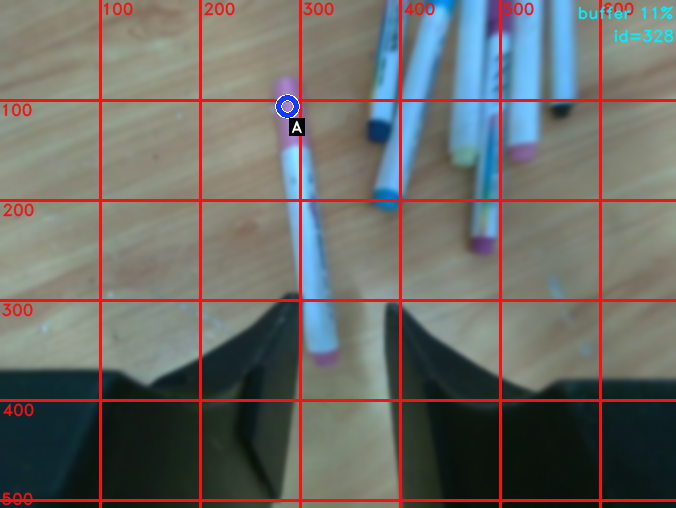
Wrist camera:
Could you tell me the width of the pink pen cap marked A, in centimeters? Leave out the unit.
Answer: 1.2
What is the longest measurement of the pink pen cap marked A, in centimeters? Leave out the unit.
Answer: 3.0
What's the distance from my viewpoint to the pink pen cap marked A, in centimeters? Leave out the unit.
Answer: 17.5
